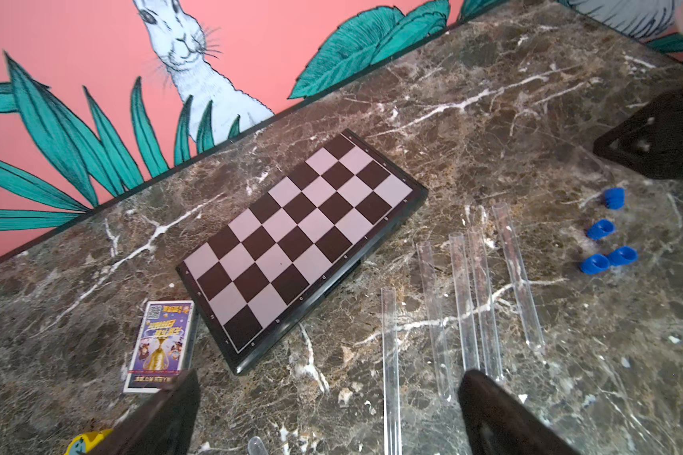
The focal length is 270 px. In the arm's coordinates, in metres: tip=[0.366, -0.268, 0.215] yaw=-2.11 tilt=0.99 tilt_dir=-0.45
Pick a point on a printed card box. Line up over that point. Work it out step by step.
Printed card box: pixel (160, 346)
Spot straight below the gripper: (351, 387)
Error right in the picture: about -0.205 m
Error up in the picture: about 0.037 m
Picture right, in the arm's axes = (cos(yaw), sin(yaw)) = (cos(-2.11), sin(-2.11)) = (-0.513, -0.858)
Picture up, in the arm's axes = (-sin(yaw), cos(yaw)) = (0.858, -0.513)
Move = error right * picture right + error up * picture up = -0.205 * (-0.513, -0.858) + 0.037 * (0.858, -0.513) = (0.137, 0.157) m
New position = tip + move = (0.366, -0.268) + (0.137, 0.157) = (0.503, -0.111) m
Distance to move = sqrt(0.137^2 + 0.157^2) = 0.208 m
Lined up to begin with (within 0.02 m)? 0.208 >= 0.02, so no
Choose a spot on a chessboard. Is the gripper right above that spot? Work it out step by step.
Chessboard: pixel (301, 242)
Spot straight below the gripper: (351, 387)
Error right in the picture: about -0.050 m
Error up in the picture: about 0.137 m
Picture right, in the arm's axes = (cos(yaw), sin(yaw)) = (cos(-2.11), sin(-2.11)) = (-0.513, -0.858)
Picture up, in the arm's axes = (-sin(yaw), cos(yaw)) = (0.858, -0.513)
Move = error right * picture right + error up * picture up = -0.050 * (-0.513, -0.858) + 0.137 * (0.858, -0.513) = (0.143, -0.027) m
New position = tip + move = (0.366, -0.268) + (0.143, -0.027) = (0.509, -0.295) m
Distance to move = sqrt(0.143^2 + (-0.027)^2) = 0.146 m
Lined up (within 0.02 m)? 0.146 >= 0.02, so no
